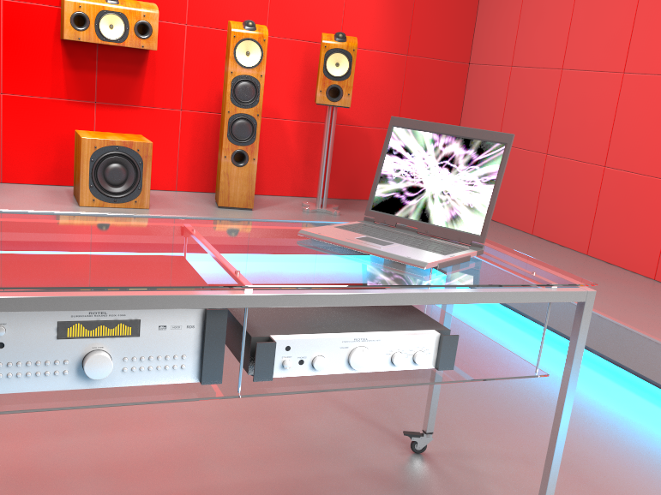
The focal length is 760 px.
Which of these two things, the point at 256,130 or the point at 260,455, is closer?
the point at 260,455

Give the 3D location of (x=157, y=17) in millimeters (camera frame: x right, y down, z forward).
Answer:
(-959, -1275, 4282)

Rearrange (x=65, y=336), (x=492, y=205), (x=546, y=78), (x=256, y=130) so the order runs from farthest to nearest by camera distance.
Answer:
(x=546, y=78) > (x=256, y=130) > (x=492, y=205) > (x=65, y=336)

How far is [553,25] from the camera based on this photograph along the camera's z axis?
15.0 feet

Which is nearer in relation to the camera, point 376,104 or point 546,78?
point 546,78

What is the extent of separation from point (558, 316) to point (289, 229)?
6.09 feet

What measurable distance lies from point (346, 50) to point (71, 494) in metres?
3.18

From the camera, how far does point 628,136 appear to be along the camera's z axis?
4.00 metres

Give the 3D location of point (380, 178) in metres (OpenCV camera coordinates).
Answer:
(0.13, -0.17, 1.94)

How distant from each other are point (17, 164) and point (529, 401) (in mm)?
3185

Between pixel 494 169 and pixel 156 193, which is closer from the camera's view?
pixel 494 169

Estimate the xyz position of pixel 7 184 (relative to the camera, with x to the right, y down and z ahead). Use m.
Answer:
(-1.84, -0.36, 4.37)

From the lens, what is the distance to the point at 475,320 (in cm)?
365

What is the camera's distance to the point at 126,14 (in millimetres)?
4218

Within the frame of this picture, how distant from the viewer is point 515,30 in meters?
4.90

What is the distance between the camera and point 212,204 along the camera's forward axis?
4.50m

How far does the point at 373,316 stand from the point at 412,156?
0.48 m

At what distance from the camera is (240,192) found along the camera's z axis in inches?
173

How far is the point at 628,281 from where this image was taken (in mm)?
3728

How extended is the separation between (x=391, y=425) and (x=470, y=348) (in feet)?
2.44

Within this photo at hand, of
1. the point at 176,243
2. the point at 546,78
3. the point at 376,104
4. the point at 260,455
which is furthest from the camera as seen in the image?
the point at 376,104

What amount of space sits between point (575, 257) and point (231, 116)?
206cm

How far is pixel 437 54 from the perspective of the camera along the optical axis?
5.27 metres
